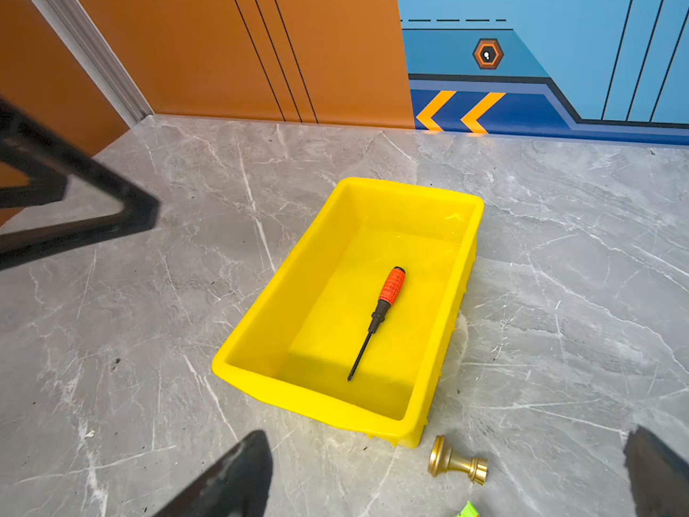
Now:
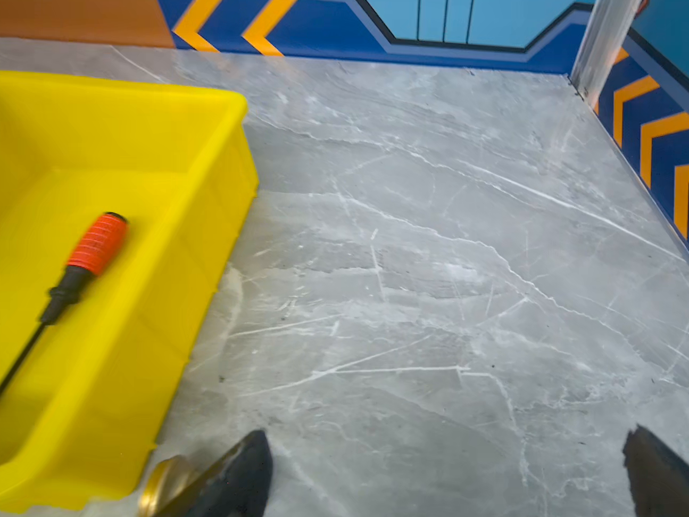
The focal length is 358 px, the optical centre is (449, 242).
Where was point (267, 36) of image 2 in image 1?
[478, 119]
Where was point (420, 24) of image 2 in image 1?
[606, 107]
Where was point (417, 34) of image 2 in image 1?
[602, 115]
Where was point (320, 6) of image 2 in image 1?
[522, 98]
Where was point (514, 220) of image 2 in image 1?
[682, 312]
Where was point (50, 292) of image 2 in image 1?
[372, 314]
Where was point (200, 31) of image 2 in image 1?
[433, 117]
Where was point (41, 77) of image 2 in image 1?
[372, 181]
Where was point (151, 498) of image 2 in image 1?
[436, 456]
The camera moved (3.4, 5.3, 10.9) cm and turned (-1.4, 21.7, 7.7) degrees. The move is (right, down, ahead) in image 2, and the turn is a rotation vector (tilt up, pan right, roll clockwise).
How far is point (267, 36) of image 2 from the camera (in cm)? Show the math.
Match in image 1: (478, 119)
Lens distortion: small, but non-square pixels can throw off triangulation
Depth ≈ 47.7 cm
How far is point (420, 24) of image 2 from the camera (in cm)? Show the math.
Match in image 1: (606, 107)
Lens distortion: small, but non-square pixels can throw off triangulation
Depth ≈ 49.3 cm
